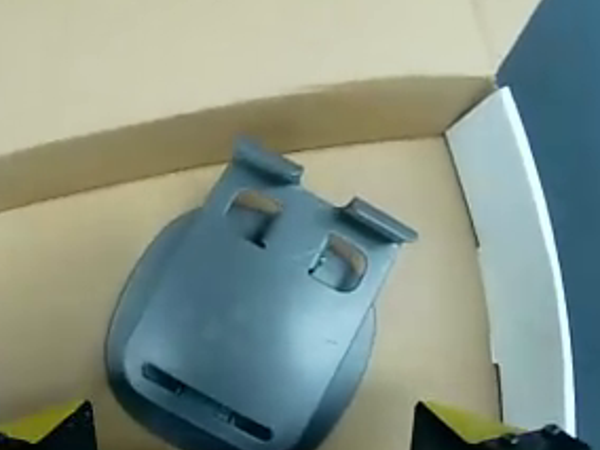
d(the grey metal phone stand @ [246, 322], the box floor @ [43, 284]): 3 in
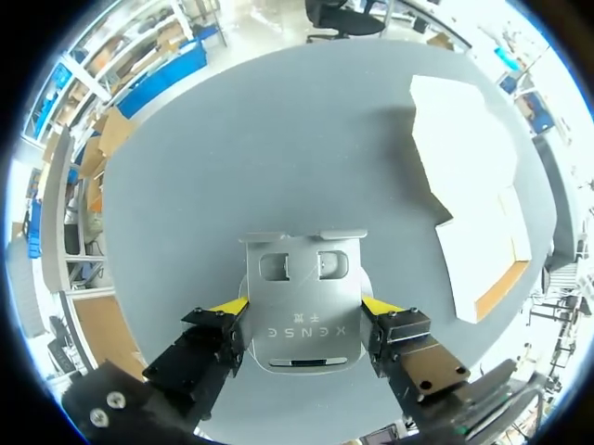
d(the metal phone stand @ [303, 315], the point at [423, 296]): 8 in
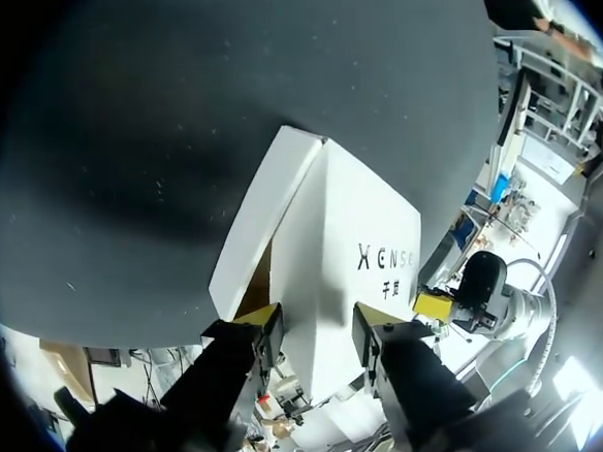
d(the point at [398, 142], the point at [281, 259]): 7 in
